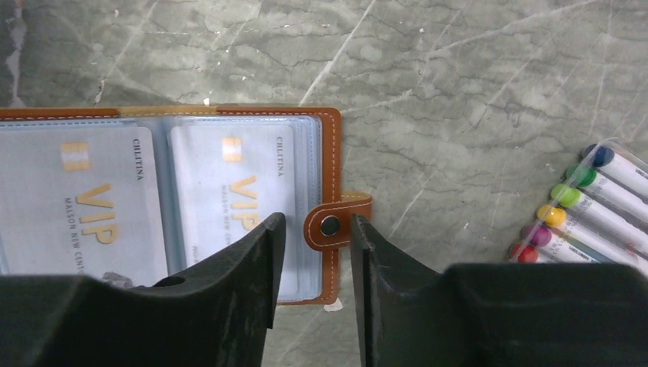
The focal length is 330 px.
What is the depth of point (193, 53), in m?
0.151
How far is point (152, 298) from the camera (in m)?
0.043
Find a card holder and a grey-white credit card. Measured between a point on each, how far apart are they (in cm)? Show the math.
Card holder: at (327, 222), depth ≈ 16.3 cm
Grey-white credit card: at (232, 158), depth ≈ 15.0 cm
Difference in the image plane ≈ 5.2 cm
Depth difference = 16.3 - 15.0 = 1.3 cm
Straight-line distance = sqrt(difference in the image plane^2 + depth difference^2) = sqrt(5.2^2 + 1.3^2) = 5.4 cm
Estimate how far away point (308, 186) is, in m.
0.160
